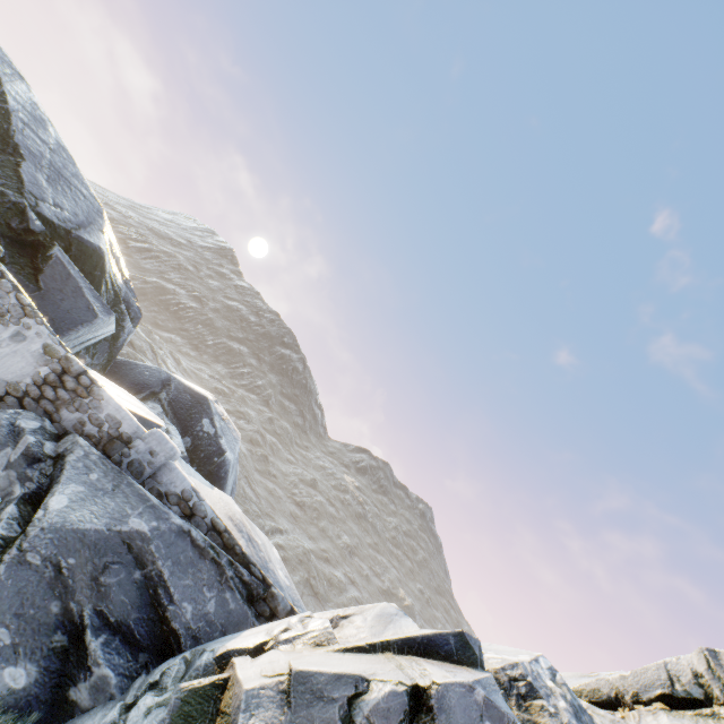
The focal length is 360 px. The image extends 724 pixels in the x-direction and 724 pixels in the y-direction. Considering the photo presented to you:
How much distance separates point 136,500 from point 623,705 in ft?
28.1

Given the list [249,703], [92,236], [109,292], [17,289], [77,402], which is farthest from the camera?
[109,292]

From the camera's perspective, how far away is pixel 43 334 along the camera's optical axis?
301 inches

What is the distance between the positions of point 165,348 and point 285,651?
55.7 meters

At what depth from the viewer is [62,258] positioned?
10609 millimetres

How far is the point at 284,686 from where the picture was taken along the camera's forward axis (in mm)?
3912

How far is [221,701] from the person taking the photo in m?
4.19

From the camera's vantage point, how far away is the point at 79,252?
485 inches

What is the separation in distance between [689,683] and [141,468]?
970 cm

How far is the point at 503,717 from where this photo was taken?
400 centimetres

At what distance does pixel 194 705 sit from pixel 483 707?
3262mm

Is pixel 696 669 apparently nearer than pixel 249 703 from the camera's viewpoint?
No

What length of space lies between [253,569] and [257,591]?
379 mm

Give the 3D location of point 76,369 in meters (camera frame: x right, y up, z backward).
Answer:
(-5.96, -0.15, -7.56)

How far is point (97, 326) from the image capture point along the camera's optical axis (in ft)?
37.6

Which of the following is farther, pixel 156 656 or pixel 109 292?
pixel 109 292

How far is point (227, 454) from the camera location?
1623 cm

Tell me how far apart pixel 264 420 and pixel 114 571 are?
67.3 m

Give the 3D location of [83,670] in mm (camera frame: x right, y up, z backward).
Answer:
(-3680, -4068, -4777)

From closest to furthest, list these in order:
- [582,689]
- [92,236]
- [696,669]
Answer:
[696,669] → [582,689] → [92,236]

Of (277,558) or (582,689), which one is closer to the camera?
(582,689)

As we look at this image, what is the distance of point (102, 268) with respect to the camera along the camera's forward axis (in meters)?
13.3

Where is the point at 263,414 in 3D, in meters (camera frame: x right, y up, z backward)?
(-19.76, -10.50, -72.25)
